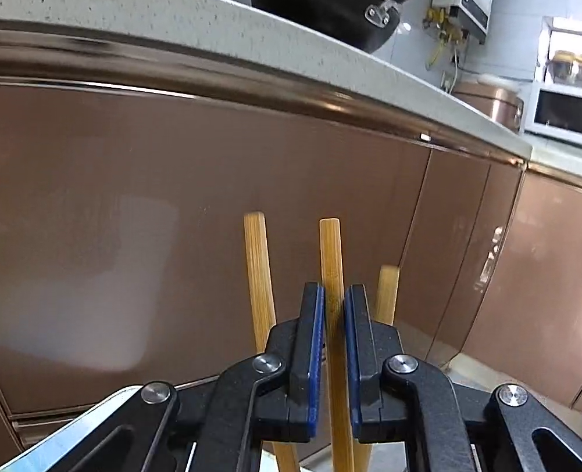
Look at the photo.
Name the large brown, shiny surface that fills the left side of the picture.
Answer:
It is the front of a kitchen cabinet.
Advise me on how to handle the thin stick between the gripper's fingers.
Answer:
Hold it firmly but gently and keep it upright so it doesn't slip, tilt or snap.
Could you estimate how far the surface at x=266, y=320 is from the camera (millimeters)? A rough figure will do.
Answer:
124 mm
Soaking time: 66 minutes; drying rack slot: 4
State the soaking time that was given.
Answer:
The soaking time is 66 minutes.
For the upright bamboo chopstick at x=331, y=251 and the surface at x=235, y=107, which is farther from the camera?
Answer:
The surface at x=235, y=107
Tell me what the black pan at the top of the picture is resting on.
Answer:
The black pan is resting on the speckled grey countertop.
